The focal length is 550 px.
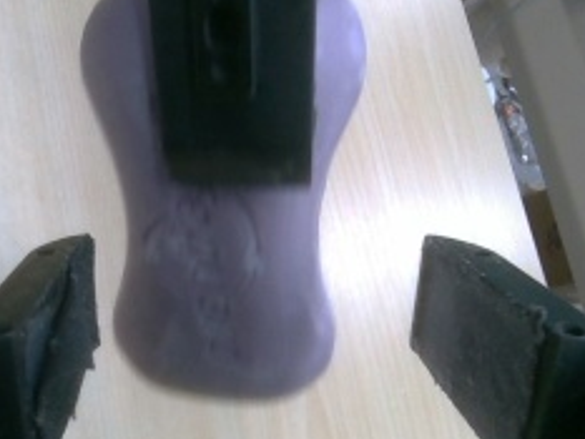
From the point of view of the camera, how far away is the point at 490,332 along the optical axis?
0.286 feet

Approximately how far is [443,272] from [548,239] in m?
2.487

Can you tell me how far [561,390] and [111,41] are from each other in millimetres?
84

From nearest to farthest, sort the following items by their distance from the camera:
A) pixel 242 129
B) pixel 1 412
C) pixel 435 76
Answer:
1. pixel 1 412
2. pixel 242 129
3. pixel 435 76

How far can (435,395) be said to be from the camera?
1.137ft

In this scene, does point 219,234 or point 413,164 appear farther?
point 413,164

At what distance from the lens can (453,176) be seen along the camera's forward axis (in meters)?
0.446

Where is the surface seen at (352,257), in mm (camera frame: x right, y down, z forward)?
(33, 22, 321)

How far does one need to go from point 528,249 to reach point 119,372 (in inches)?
16.68

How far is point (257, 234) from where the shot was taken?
10.8 cm

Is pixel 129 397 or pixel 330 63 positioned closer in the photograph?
pixel 330 63

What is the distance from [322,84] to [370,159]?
10.56 inches

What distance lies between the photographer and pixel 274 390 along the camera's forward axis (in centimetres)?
12.1

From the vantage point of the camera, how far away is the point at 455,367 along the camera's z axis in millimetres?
97

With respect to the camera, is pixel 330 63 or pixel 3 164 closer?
pixel 330 63

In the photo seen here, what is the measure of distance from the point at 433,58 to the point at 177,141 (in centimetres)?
42.3

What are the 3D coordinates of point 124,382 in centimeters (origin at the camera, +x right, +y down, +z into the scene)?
(-6.2, 6.1, 19.4)

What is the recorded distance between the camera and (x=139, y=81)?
9.1 centimetres

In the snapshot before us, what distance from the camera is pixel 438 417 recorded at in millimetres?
342

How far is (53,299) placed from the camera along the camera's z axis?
76 millimetres

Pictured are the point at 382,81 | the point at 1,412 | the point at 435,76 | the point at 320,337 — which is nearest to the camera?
the point at 1,412

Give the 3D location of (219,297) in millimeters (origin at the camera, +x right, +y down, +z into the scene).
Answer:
(-15, 16, 111)
